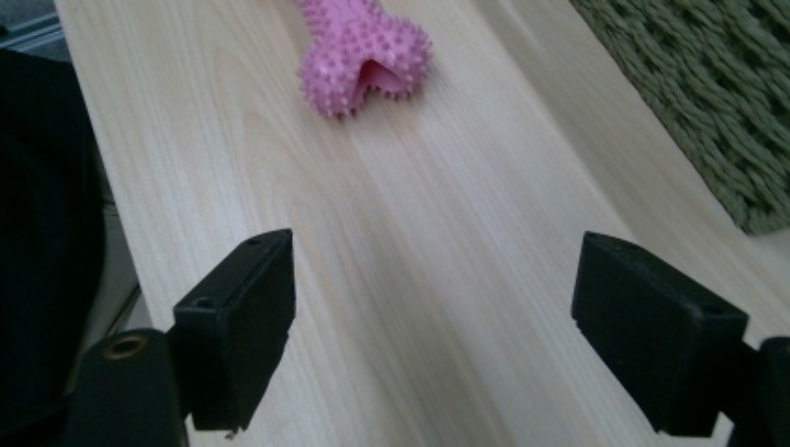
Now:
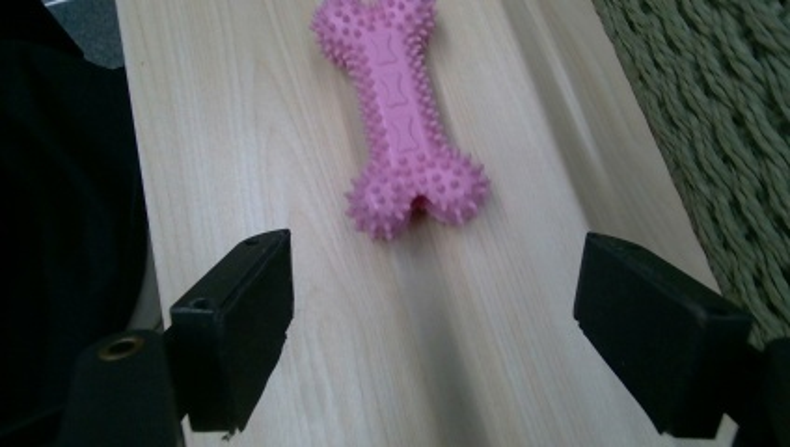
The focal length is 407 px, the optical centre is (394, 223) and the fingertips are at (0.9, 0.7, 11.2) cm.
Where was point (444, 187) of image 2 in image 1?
[388, 43]
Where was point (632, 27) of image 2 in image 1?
out of view
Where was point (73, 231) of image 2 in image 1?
[21, 206]
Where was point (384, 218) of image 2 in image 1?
[336, 79]
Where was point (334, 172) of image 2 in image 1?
[280, 68]
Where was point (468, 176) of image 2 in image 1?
[409, 33]
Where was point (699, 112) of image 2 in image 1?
out of view
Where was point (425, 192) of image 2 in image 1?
[372, 54]
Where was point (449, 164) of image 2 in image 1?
[391, 26]
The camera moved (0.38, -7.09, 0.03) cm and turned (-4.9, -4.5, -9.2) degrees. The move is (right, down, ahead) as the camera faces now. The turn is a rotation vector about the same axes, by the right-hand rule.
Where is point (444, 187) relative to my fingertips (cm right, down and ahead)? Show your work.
In image 1: (388, 43)
Lens distortion: small
Corrected for the turn = (388, 43) rotated by (4.9, 4.5, 9.2) degrees = (453, 3)
Disparity in y = 3 − 187 = -184 px
Pixels from centre = 3 − 223 = -220 px
Depth = (focal length × move down − pixels from centre × move ahead) / disparity = (407 × (-7.09) − (-220) × 0.03) / (-184) = (-2885.63 − (-6.6)) / (-184) = -2879.03 / (-184) = 15.6 cm
Right of the camera = (x − centre x) × depth / focal length = (444 − 394) × 15.6 / 407 = 1.9 cm
Down from the camera = (y − centre y) × depth / focal length = (187 − 223) × 15.6 / 407 = -1.4 cm
From the fingertips = (right, down, depth) − fingertips = (1.9, -1.4, 15.6) − (0.9, 0.7, 11.2) = (1.0, -2.1, 4.4) cm
Would the fingertips close on that exact spot? no
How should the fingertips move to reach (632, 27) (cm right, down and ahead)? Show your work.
In image 1: out of view, so can't triangulate
Depth by eye ≈ 18.0 cm
Right of the camera ≈ 10.7 cm
Down from the camera ≈ -8.8 cm
From the fingertips = (right, down, depth) − fingertips = (10.7, -8.8, 18.0) − (0.9, 0.7, 11.2) = (9.8, -9.5, 6.8) cm
Would the fingertips close on that exact spot? no
